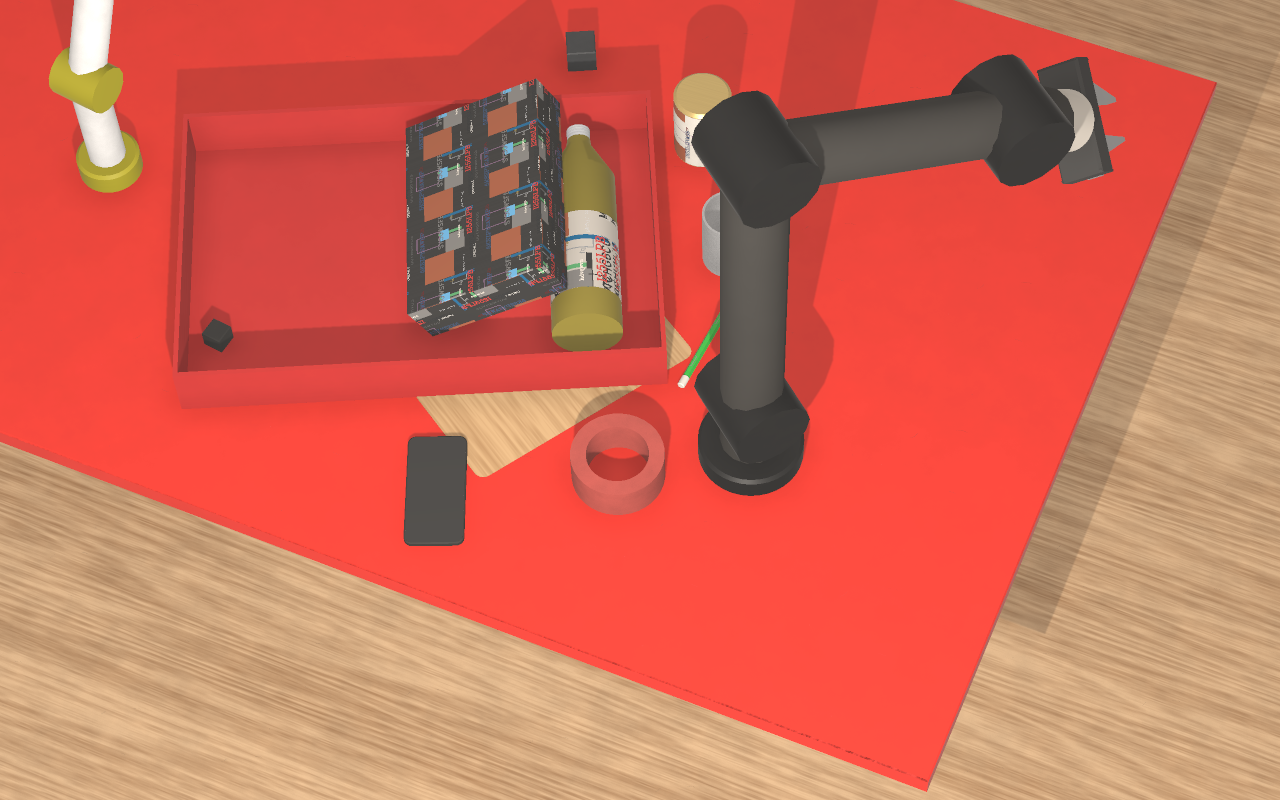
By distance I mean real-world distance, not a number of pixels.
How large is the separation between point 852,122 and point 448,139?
0.79 meters

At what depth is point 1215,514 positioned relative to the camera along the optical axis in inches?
167.28

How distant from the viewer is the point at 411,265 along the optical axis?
12.098ft

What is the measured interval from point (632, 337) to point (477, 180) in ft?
0.91

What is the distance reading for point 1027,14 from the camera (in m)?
4.74

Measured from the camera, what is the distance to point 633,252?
375.9cm

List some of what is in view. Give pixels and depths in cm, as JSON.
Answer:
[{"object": "cube", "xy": [217, 335], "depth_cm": 367.4}, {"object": "box", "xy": [485, 208], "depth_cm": 367.0}]

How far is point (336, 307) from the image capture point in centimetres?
372.4

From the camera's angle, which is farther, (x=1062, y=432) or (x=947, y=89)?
(x=947, y=89)

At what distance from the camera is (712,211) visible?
3716mm

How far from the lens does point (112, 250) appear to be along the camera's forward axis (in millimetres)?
3782

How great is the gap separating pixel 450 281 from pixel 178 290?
33.7cm

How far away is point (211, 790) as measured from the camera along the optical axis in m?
4.05

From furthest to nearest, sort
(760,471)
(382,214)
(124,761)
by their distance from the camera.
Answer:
(124,761), (382,214), (760,471)

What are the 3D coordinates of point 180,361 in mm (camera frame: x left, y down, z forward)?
(562, -47, 3623)

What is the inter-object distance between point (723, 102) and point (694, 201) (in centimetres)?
72.5

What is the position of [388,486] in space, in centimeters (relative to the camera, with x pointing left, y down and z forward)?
(30.5, 10.5, 358.8)

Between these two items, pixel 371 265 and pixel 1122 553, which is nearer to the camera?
pixel 371 265
